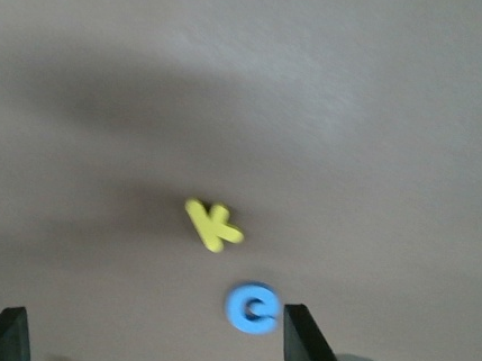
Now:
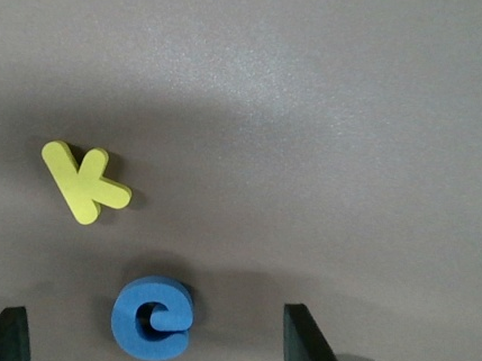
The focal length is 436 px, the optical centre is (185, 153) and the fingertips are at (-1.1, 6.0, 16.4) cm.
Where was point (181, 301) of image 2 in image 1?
[272, 299]
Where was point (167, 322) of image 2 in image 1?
[263, 310]
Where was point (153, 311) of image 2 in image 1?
[255, 303]
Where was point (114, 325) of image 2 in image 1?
[229, 311]
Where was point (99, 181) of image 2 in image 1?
[222, 225]
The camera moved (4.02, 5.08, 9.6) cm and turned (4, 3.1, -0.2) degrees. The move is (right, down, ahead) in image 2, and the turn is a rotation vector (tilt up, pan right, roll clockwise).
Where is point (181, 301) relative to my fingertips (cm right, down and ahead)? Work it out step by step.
In image 1: (272, 299)
Lens distortion: small
With the camera's turn undone = (272, 299) rotated by (-4, -3.1, 0.2) degrees = (249, 332)
Parallax in x = 249 - 181 = 68 px
Pixels from centre = 249 - 185 = 64 px
Depth = (focal length * move right - pixels from centre * move ahead) / parallax = (436 * 4.02 - 64 * 9.6) / 68 = (1752.72 - 614.4) / 68 = 1138.32 / 68 = 16.7 cm
Right of the camera = (x - centre x) * depth / focal length = (181 - 185) * 16.7 / 436 = -0.2 cm
Down from the camera = (y - centre y) * depth / focal length = (301 - 153) * 16.7 / 436 = 5.7 cm
Offset = (right, down, depth) - fingertips = (-0.2, 5.7, 16.7) - (-1.1, 6.0, 16.4) = (0.9, -0.3, 0.3) cm
Would the fingertips close on that exact spot? yes
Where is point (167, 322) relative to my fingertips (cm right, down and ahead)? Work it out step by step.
In image 1: (263, 310)
Lens distortion: small
With the camera's turn undone = (263, 310) rotated by (-4, -3.1, 0.2) degrees = (240, 344)
Parallax in x = 240 - 167 = 73 px
Pixels from centre = 240 - 185 = 55 px
Depth = (focal length * move right - pixels from centre * move ahead) / parallax = (436 * 4.02 - 55 * 9.6) / 73 = (1752.72 - 528) / 73 = 1224.72 / 73 = 16.8 cm
Right of the camera = (x - centre x) * depth / focal length = (167 - 185) * 16.8 / 436 = -0.7 cm
Down from the camera = (y - centre y) * depth / focal length = (322 - 153) * 16.8 / 436 = 6.5 cm
Offset = (right, down, depth) - fingertips = (-0.7, 6.5, 16.8) - (-1.1, 6.0, 16.4) = (0.4, 0.5, 0.4) cm
Would the fingertips close on that exact spot? yes
